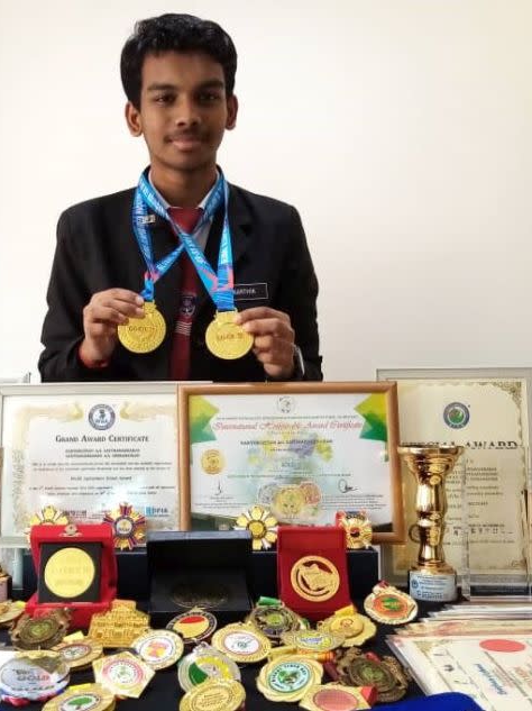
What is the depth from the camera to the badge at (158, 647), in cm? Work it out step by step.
Edge pixels: (143, 633), (175, 664)
Actual size parallel to the image plane: about 5.1 cm
Size in pixels = sqrt((175 - 143)^2 + (664 - 633)^2) = 45 px
Focal length: about 710 px
Distance from the camera = focal length * actual size / size in pixels = 710 * 5.1 / 45 = 80.5 cm
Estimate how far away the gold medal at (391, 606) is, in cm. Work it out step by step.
Edge pixels: (368, 594), (415, 619)
Actual size parallel to the image plane: about 7.0 cm
Size in pixels = sqrt((415 - 368)^2 + (619 - 594)^2) = 53 px
Distance from the camera = focal length * actual size / size in pixels = 710 * 7.0 / 53 = 93.8 cm
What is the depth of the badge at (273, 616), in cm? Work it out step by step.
Edge pixels: (261, 597), (304, 629)
Actual size parallel to the image plane: about 6.7 cm
Size in pixels = sqrt((304 - 261)^2 + (629 - 597)^2) = 54 px
Distance from the camera = focal length * actual size / size in pixels = 710 * 6.7 / 54 = 88.1 cm
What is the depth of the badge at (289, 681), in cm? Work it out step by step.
Edge pixels: (255, 679), (322, 679)
Actual size parallel to the image plane: about 7.1 cm
Size in pixels = 322 - 255 = 67 px
Distance from the camera = focal length * actual size / size in pixels = 710 * 7.1 / 67 = 75.2 cm
